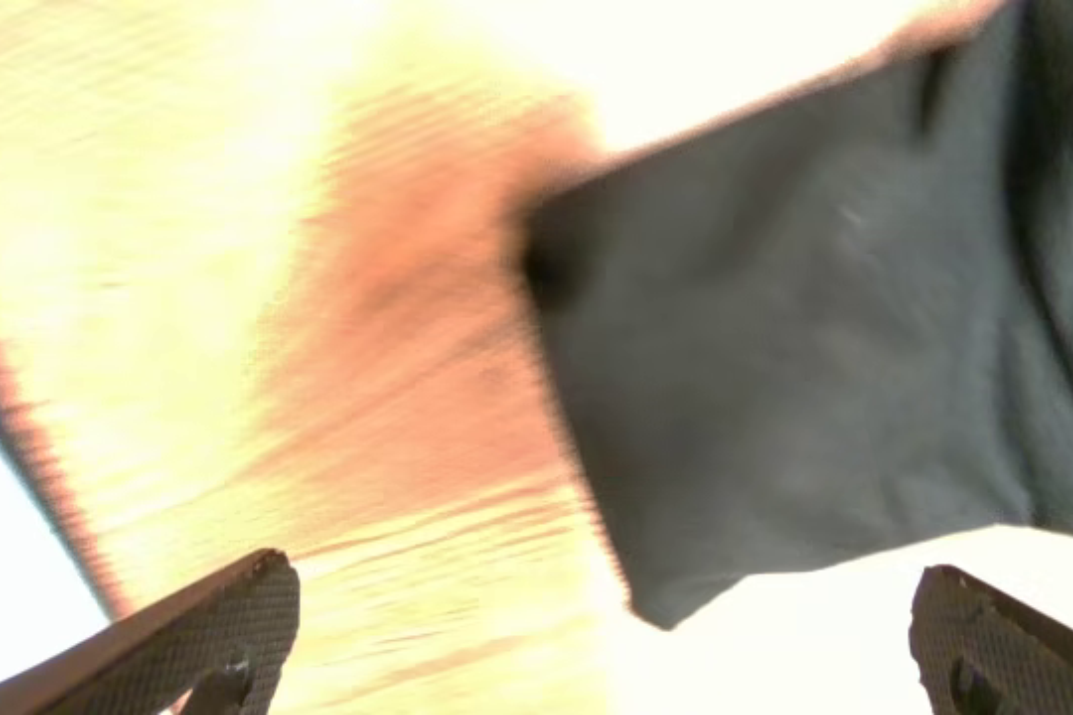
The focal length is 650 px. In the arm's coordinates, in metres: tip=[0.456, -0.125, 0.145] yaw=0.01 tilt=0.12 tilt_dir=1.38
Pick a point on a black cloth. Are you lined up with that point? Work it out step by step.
Black cloth: at (891, 296)
Going straight down, the gripper lands at: (596, 317)
Offset right in the image ≈ 0.107 m
Offset up in the image ≈ 0.009 m
Image right, in the arm's axes = (cos(yaw), sin(yaw)) = (cos(0.01), sin(0.01)) = (1.000, 0.010)
Image up, in the arm's axes = (-sin(yaw), cos(yaw)) = (-0.010, 1.000)
Move = offset right × image right + offset up × image up = 0.107 × (1.000, 0.010) + 0.009 × (-0.010, 1.000) = (0.107, 0.010) m
New position = tip + move = (0.456, -0.125) + (0.107, 0.010) = (0.563, -0.115) m
Length of the move = √(0.107² + 0.010²) = 0.107 m
Lined up (within 0.02 m)? 0.107 ≥ 0.02, so no
